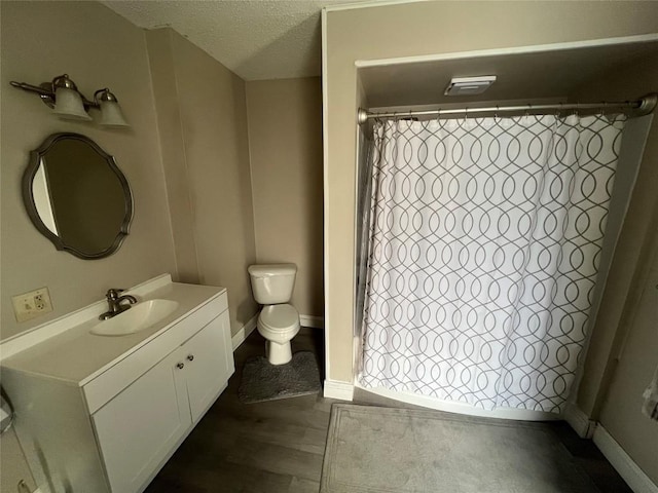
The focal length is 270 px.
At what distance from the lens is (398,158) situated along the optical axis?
1.45 m

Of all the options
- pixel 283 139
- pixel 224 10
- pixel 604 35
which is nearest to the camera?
pixel 604 35

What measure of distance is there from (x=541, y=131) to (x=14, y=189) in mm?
2313

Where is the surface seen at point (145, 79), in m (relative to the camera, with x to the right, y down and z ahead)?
(-1.12, -1.02, 1.62)

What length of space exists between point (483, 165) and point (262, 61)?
173 centimetres

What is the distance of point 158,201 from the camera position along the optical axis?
68.2 inches

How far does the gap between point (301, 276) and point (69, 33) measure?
216cm

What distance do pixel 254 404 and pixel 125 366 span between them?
964 millimetres

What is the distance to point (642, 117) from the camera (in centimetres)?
126

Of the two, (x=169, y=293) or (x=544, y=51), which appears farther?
(x=169, y=293)

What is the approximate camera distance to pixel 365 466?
4.59ft

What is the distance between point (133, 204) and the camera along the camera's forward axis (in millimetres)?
1550

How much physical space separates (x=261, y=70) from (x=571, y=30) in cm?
195

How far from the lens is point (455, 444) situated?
1.52 metres

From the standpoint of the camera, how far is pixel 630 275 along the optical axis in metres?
1.31

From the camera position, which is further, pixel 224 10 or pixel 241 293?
pixel 241 293

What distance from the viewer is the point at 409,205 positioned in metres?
1.47

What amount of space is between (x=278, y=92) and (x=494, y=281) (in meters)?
2.23

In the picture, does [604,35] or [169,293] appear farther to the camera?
[169,293]

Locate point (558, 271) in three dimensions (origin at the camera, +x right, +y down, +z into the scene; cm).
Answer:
(121, 13, 139)

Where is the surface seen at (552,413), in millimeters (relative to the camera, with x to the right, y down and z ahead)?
(1383, 1033, 1639)

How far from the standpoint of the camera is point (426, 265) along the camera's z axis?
1.52 meters

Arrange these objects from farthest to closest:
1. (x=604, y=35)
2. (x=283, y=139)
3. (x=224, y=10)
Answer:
(x=283, y=139) → (x=224, y=10) → (x=604, y=35)
